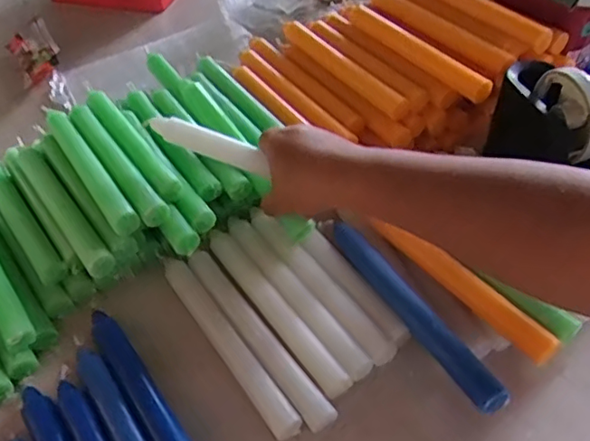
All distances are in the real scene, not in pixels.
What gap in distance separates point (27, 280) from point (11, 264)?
0.087ft

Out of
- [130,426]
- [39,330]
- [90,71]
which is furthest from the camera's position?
[90,71]

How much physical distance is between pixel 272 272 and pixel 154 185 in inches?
5.06

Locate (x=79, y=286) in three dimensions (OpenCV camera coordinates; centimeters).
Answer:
(-19.2, 5.9, 50.3)

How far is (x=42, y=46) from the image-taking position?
2.503ft

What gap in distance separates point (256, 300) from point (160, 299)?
89mm

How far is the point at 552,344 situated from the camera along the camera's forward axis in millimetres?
400

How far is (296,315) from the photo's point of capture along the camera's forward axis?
46.4cm

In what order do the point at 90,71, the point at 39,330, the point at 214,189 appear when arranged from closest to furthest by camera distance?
the point at 39,330
the point at 214,189
the point at 90,71

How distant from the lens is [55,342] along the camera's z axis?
47.3cm

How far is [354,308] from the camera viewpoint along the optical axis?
460mm

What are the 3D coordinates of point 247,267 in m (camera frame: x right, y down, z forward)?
(-0.042, 0.042, 0.504)

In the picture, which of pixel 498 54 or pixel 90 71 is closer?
pixel 498 54

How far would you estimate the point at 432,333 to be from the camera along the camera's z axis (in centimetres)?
41.5

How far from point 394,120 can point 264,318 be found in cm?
23.0

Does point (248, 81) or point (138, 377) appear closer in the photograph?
point (138, 377)

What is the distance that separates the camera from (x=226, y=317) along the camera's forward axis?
0.470 metres

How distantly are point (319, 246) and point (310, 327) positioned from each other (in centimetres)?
8.3

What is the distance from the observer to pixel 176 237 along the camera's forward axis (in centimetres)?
47.4

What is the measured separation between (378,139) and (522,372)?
0.818ft

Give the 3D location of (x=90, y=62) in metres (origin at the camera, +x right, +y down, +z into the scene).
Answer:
(-0.284, -0.219, 0.783)

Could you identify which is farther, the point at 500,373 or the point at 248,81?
the point at 248,81

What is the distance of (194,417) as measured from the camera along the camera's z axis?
0.434 metres
